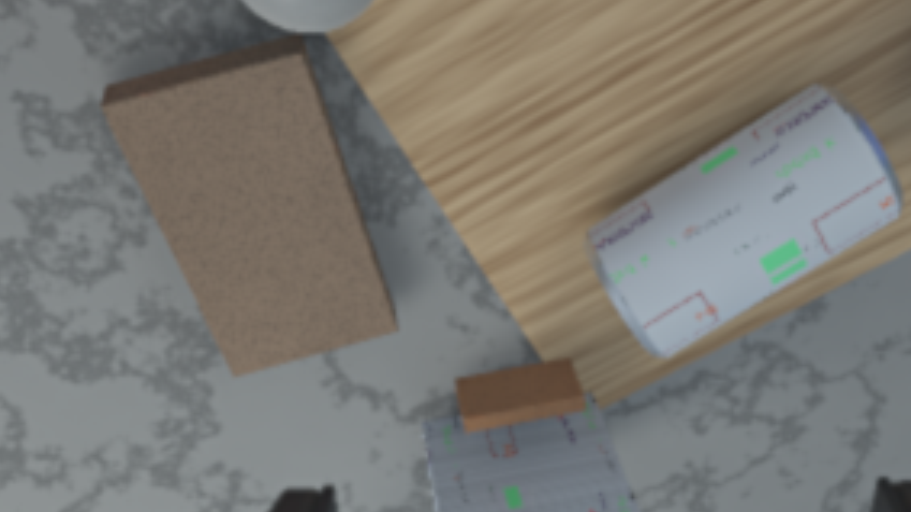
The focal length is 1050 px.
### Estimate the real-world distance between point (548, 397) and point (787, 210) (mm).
145

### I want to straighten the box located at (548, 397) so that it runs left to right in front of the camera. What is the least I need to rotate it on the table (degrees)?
6

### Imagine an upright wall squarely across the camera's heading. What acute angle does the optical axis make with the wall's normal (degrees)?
57

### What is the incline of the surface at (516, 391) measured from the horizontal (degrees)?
89

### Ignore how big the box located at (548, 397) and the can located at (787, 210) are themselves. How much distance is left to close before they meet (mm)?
41

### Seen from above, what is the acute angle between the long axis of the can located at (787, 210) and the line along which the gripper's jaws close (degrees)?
31

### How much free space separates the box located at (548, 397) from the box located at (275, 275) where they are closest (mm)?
52

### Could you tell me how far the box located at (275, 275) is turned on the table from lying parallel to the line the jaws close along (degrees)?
79

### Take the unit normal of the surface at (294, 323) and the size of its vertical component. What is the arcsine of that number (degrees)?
90

